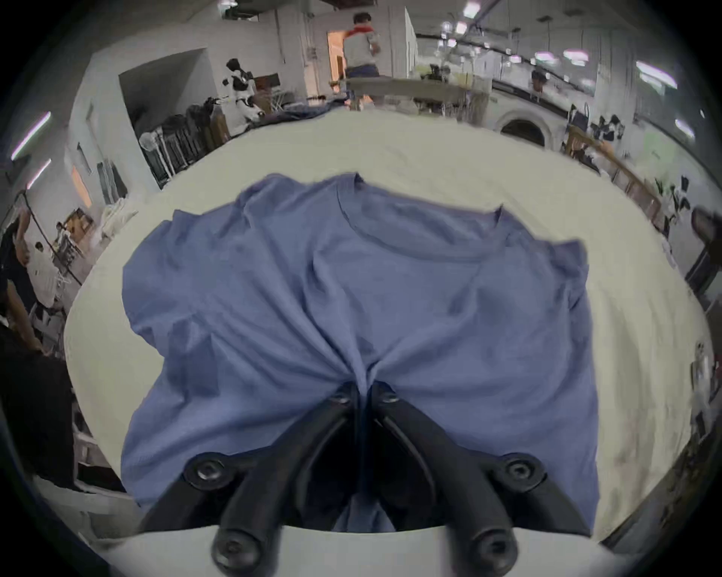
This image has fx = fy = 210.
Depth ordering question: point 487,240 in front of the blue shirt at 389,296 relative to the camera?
No.
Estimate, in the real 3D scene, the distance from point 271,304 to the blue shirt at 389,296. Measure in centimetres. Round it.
Roughly 10 cm.
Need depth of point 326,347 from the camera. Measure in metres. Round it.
Roughly 0.15 m.
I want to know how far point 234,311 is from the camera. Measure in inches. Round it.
Roughly 7 in.
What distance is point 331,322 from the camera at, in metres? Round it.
Roughly 0.16 m.
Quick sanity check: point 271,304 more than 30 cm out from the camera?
No.
